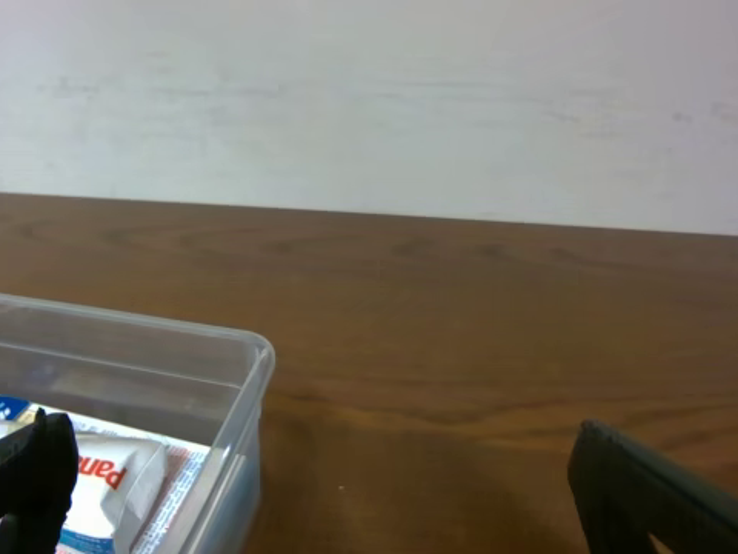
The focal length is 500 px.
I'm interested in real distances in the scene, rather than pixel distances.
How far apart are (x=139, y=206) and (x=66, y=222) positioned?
0.288 feet

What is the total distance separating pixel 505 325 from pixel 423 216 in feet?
0.726

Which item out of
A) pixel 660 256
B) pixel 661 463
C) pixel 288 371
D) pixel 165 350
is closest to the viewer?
pixel 661 463

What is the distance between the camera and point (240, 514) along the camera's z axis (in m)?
0.246

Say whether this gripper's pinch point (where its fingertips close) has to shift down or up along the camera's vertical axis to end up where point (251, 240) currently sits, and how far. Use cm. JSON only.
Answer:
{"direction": "up", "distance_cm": 7.5}

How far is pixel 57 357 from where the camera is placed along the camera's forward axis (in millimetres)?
290

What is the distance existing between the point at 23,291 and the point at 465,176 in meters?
0.474

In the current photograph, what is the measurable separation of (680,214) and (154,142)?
2.010ft

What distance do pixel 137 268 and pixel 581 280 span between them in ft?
1.434

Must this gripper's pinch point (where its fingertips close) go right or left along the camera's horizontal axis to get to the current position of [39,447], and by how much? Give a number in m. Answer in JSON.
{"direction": "left", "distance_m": 0.046}

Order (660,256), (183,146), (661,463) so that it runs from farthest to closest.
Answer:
(183,146) > (660,256) > (661,463)

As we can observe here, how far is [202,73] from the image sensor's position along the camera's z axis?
54.7cm

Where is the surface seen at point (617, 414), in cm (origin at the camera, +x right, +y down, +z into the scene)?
(16.3, 9.1, 34.5)

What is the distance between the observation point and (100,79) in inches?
22.04

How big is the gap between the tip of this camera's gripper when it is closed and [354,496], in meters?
0.205

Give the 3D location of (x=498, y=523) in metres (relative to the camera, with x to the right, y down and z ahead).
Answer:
(0.068, 0.131, 0.271)

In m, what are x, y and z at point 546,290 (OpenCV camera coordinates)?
(0.163, 0.012, 0.478)

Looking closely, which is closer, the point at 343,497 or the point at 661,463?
the point at 661,463

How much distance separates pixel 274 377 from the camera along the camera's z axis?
36.0 centimetres

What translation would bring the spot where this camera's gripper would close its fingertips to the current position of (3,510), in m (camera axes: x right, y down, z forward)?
(-0.046, 0.001, -0.024)

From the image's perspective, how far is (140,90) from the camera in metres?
0.562

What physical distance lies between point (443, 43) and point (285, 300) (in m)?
0.307

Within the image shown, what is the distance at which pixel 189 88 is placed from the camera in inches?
21.92

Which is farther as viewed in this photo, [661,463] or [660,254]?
[660,254]

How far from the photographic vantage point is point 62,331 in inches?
10.94

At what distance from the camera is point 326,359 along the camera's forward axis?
0.380 m

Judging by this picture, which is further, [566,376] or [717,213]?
[717,213]
